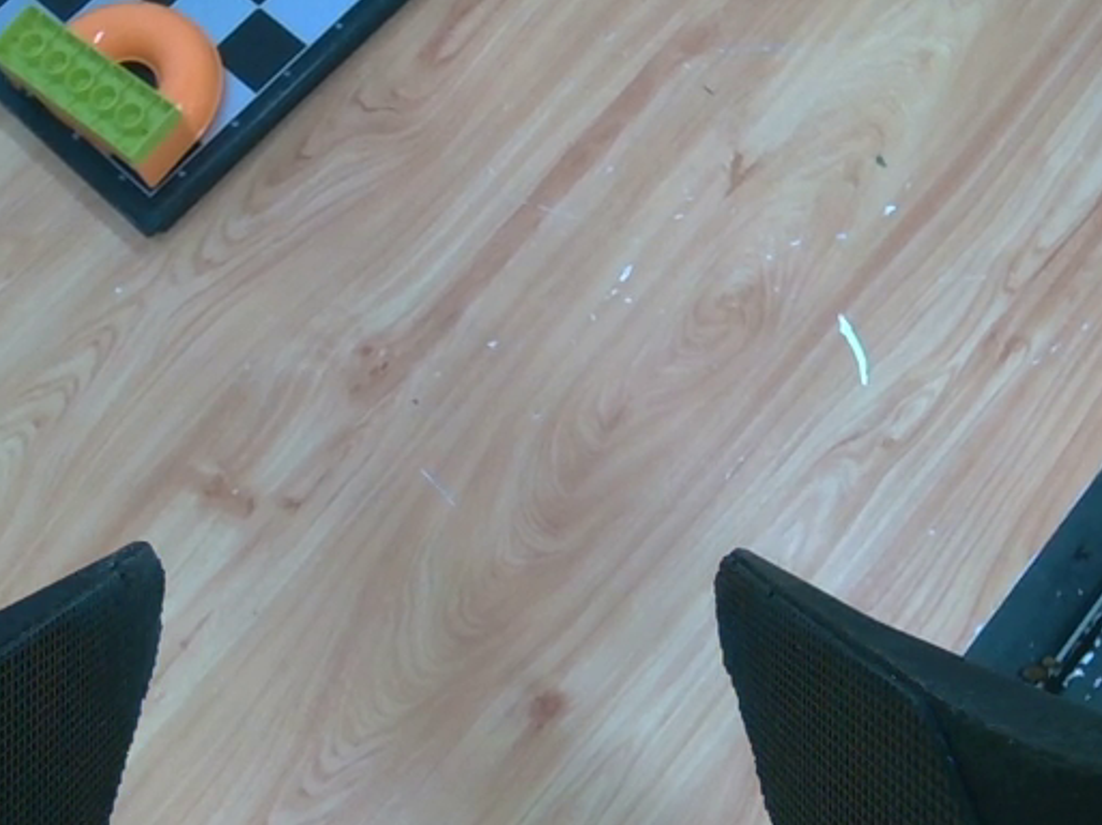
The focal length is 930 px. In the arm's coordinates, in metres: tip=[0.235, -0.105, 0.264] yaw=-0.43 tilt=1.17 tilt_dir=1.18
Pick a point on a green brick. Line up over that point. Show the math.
Green brick: pixel (91, 89)
Spot straight below the gripper: (503, 665)
Error right in the image ~ -0.184 m
Error up in the image ~ 0.251 m
Image right, in the arm's axes = (cos(yaw), sin(yaw)) = (cos(-0.43), sin(-0.43)) = (0.909, -0.417)
Image up, in the arm's axes = (-sin(yaw), cos(yaw)) = (0.417, 0.909)
Move = error right * image right + error up * image up = -0.184 * (0.909, -0.417) + 0.251 * (0.417, 0.909) = (-0.063, 0.305) m
New position = tip + move = (0.235, -0.105) + (-0.063, 0.305) = (0.172, 0.200) m
Length of the move = sqrt((-0.063)**2 + 0.305**2) = 0.311 m
Lined up before the move (within 0.02 m)? 0.311 >= 0.02, so no
